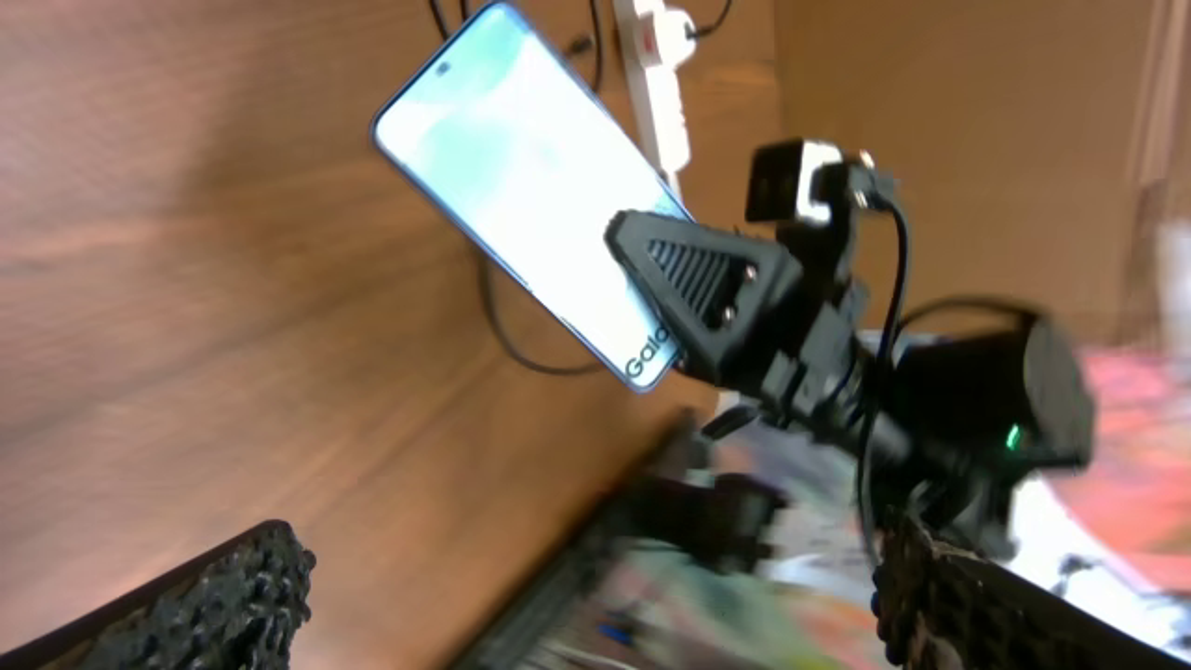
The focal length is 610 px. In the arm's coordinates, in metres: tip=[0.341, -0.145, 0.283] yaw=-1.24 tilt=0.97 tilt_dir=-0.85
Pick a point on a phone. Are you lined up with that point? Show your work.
Phone: at (497, 133)
Spot straight below the gripper: (61, 352)
Offset right in the image ≈ 0.095 m
Offset up in the image ≈ 0.091 m
Image right, in the arm's axes = (cos(yaw), sin(yaw)) = (cos(-1.24), sin(-1.24)) = (0.325, -0.946)
Image up, in the arm's axes = (-sin(yaw), cos(yaw)) = (0.946, 0.325)
Move = offset right · image right + offset up · image up = 0.095 · (0.325, -0.946) + 0.091 · (0.946, 0.325) = (0.117, -0.060) m
Target = tip + move = (0.341, -0.145) + (0.117, -0.060) = (0.458, -0.205) m
Distance to move = √(0.117² + (-0.060)²) = 0.131 m
Lined up (within 0.02 m)? 0.131 ≥ 0.02, so no
